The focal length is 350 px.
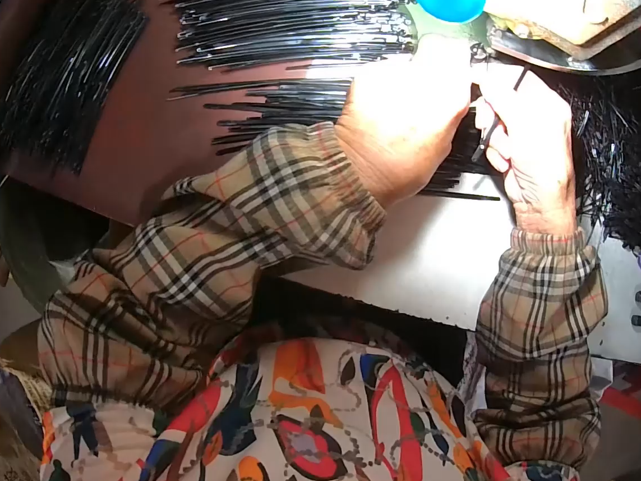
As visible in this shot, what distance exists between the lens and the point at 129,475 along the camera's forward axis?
0.409ft

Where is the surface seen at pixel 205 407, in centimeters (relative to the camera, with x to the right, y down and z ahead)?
(-7.5, 10.7, 19.5)

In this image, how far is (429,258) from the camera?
297mm

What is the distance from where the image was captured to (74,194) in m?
0.303

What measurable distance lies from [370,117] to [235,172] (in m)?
0.083

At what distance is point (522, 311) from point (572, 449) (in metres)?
0.130

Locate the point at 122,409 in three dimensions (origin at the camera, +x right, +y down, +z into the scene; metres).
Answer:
(-0.117, 0.097, 0.158)

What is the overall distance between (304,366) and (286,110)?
0.775 ft

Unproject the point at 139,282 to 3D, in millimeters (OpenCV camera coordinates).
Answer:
(-113, 26, 192)

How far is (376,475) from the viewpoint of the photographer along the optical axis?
7.64 inches

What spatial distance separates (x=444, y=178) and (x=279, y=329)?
0.261 meters

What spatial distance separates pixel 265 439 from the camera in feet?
0.638

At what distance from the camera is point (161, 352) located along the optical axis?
20.4 centimetres

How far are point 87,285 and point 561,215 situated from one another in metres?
0.314

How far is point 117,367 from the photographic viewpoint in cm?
16.2

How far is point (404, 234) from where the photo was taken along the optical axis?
297 millimetres

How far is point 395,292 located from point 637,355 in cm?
36.9

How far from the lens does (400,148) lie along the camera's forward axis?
0.605 feet
